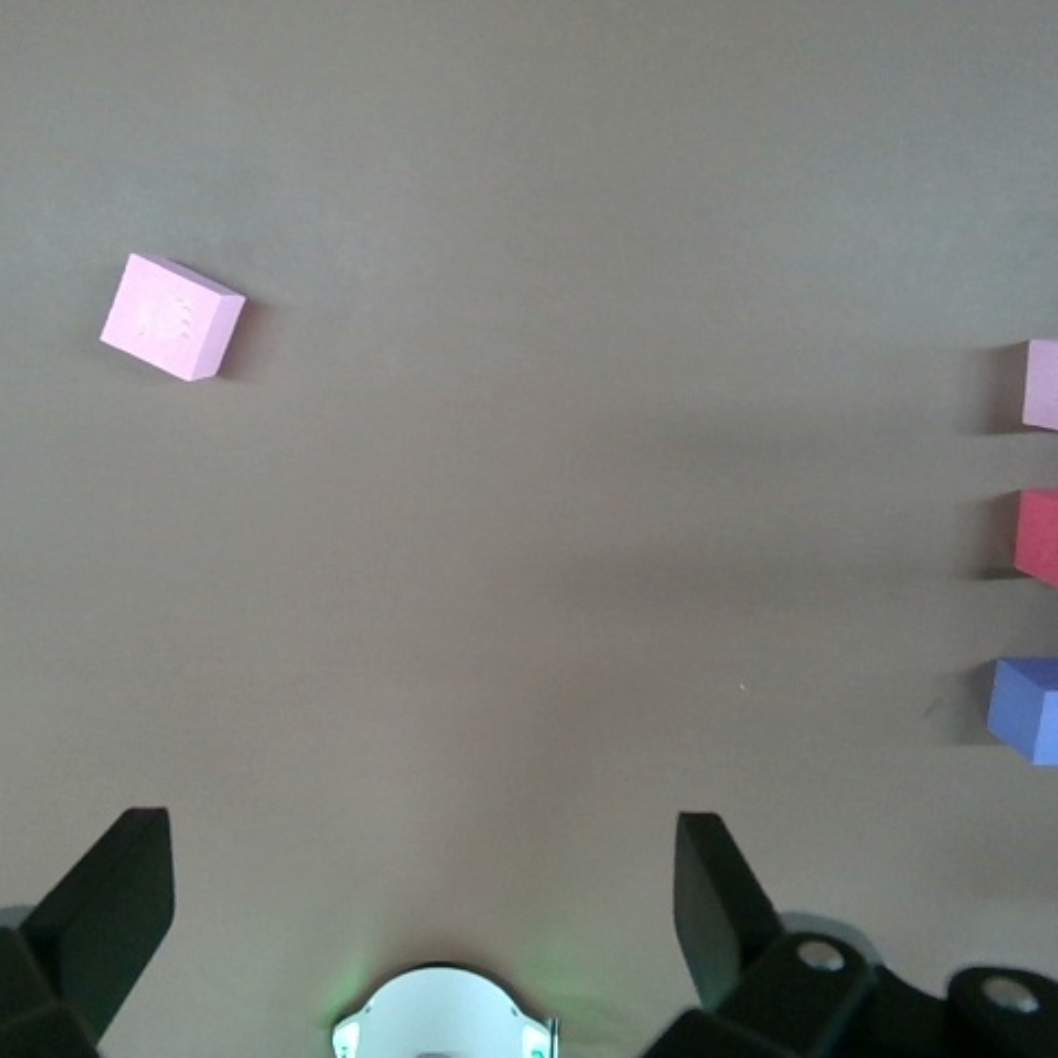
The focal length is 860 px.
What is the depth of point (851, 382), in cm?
60.7
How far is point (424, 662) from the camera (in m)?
0.662
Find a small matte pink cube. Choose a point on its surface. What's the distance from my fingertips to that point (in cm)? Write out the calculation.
Where the fingertips would meet: pixel (422, 861), depth ≈ 16.4 cm
Small matte pink cube: pixel (173, 318), depth ≈ 54.2 cm
Forward = object depth - fingertip depth = 54.2 - 16.4 = 37.8 cm
Right of the fingertips ≈ -18.3 cm
Down from the fingertips ≈ -20.2 cm
Total distance = √(forward² + right² + down²) = √(37.8² + (-18.3)² + (-20.2)²) = 46.6 cm
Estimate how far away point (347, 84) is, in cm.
56.1
